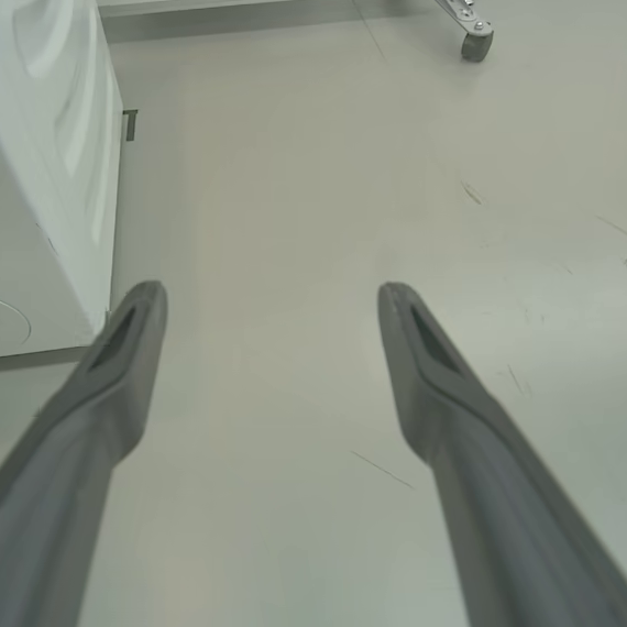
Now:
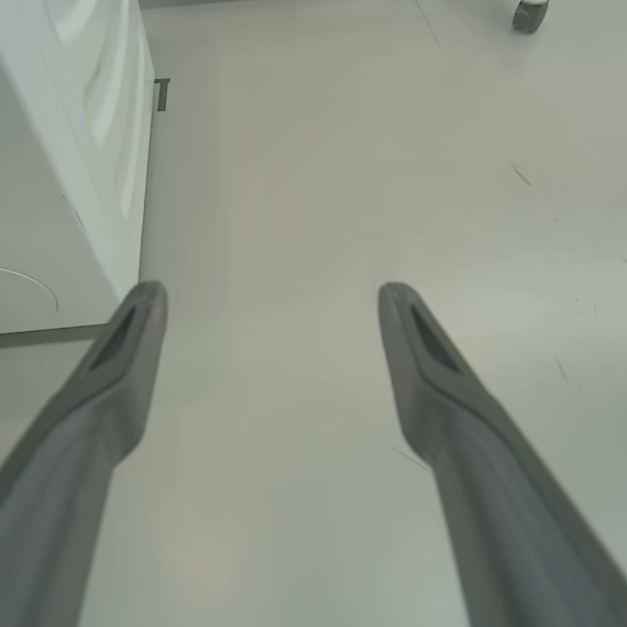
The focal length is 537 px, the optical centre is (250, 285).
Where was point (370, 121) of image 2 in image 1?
[330, 147]
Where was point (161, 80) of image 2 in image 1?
[129, 111]
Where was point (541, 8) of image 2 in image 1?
[487, 39]
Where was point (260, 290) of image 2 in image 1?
[229, 310]
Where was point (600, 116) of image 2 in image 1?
[543, 138]
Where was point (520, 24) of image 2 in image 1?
[468, 54]
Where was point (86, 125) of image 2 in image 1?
[57, 157]
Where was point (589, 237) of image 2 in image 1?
[536, 250]
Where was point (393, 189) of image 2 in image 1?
[353, 211]
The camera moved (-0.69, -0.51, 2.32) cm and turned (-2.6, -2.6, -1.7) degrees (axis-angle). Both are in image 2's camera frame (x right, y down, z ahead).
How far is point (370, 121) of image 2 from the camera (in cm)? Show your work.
Match in image 1: (330, 147)
Lens distortion: small
With the camera's turn undone = (330, 147) rotated by (2.6, 2.6, 1.7) degrees = (361, 122)
Disparity in x = 361 - 370 = -9 px, too small to triangulate
Depth ≈ 71.3 cm
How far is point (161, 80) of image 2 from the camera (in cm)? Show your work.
Match in image 1: (129, 111)
Lens distortion: small
With the camera's turn undone = (129, 111) rotated by (2.6, 2.6, 1.7) degrees = (158, 82)
Disparity in x = 158 - 161 = -3 px, too small to triangulate
Depth ≈ 80.1 cm
